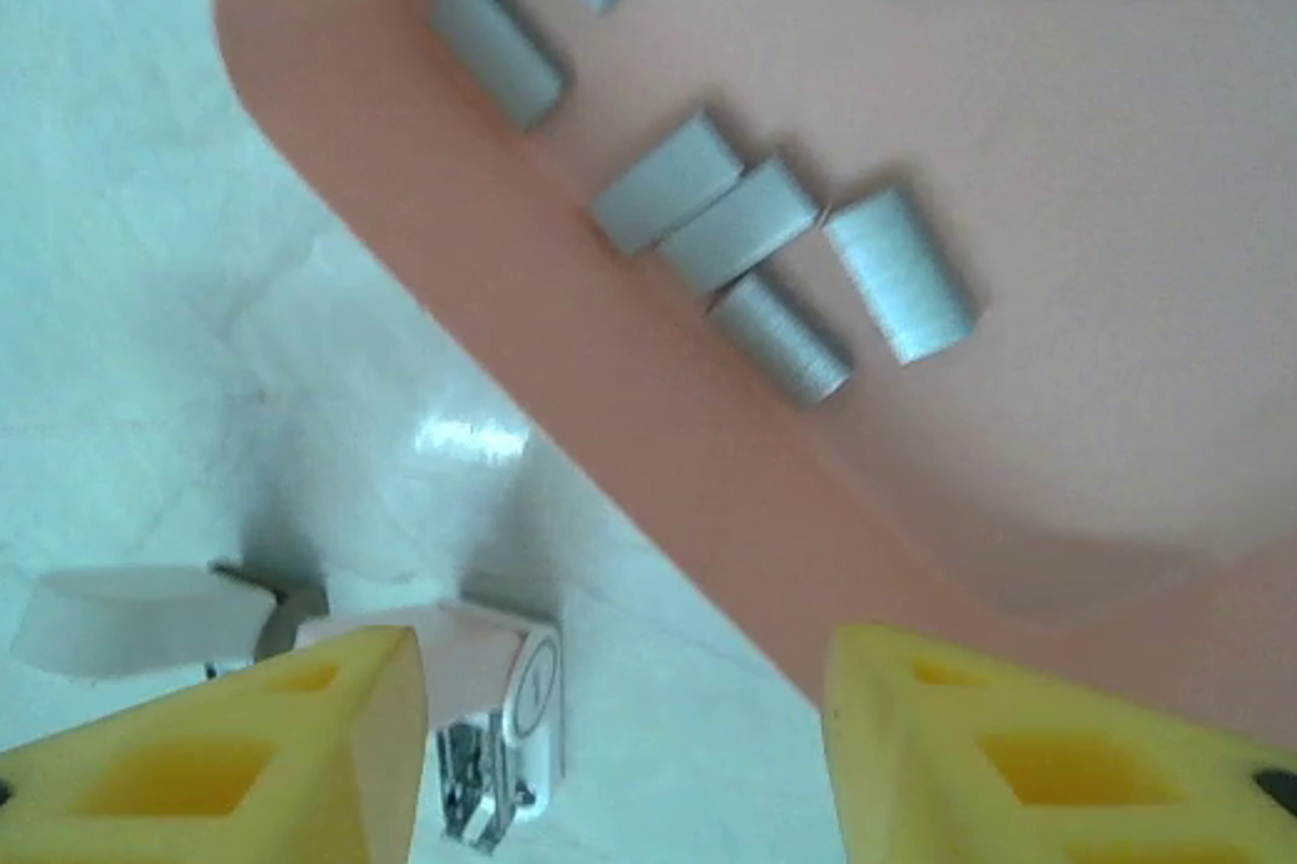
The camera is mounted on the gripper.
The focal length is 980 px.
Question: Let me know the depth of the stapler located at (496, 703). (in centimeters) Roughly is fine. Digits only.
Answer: 20

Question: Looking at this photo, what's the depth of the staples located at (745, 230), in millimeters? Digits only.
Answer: 167

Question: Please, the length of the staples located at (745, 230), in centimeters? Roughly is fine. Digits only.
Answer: 3

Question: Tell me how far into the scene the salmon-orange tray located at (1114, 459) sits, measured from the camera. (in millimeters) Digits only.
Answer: 160

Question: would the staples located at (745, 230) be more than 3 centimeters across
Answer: no

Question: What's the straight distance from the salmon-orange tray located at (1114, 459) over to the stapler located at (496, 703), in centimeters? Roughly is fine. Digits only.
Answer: 13

